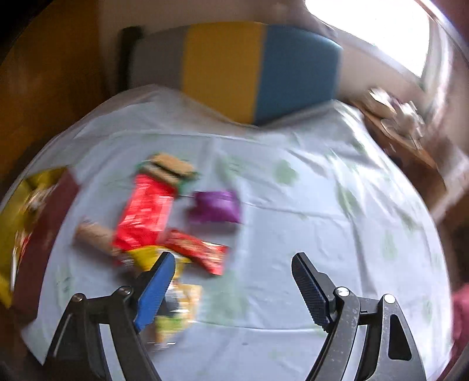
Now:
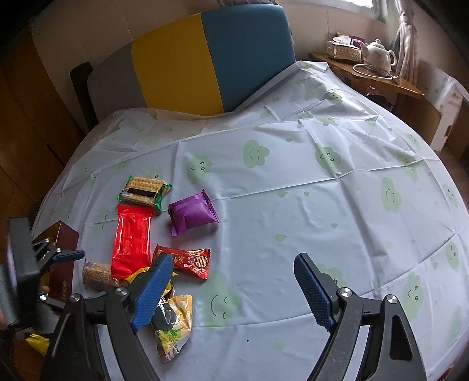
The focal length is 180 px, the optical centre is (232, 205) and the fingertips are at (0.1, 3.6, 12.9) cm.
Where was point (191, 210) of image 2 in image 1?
[216, 204]
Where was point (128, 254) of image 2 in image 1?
[138, 226]
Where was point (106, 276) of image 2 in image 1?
[105, 241]
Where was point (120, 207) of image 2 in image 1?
[139, 177]
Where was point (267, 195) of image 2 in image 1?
[290, 214]
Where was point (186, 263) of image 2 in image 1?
[200, 254]
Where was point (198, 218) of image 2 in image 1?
[221, 214]
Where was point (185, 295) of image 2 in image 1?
[193, 285]
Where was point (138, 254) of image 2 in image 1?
[150, 230]
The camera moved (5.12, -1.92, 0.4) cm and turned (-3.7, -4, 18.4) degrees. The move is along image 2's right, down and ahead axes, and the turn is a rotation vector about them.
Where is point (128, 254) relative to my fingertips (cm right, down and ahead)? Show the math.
Same point in image 1: (138, 226)
Lens distortion: too large to triangulate
Depth by eye ≈ 20.9 cm
Right of the camera ≈ -14.1 cm
Down from the camera ≈ 6.7 cm
Offset = (right, down, depth) - fingertips = (-14.1, 6.7, 20.9) - (0.1, 3.6, 12.9) = (-14.2, 3.1, 8.0) cm
Between the fingers? no
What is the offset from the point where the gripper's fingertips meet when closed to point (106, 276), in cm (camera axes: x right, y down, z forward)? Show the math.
Same point in image 1: (105, 241)
Lens distortion: too large to triangulate
Depth by eye ≈ 19.1 cm
Right of the camera ≈ -17.7 cm
Down from the camera ≈ 9.9 cm
Offset = (right, down, depth) - fingertips = (-17.7, 9.9, 19.1) - (0.1, 3.6, 12.9) = (-17.8, 6.3, 6.2) cm
Between the fingers? no
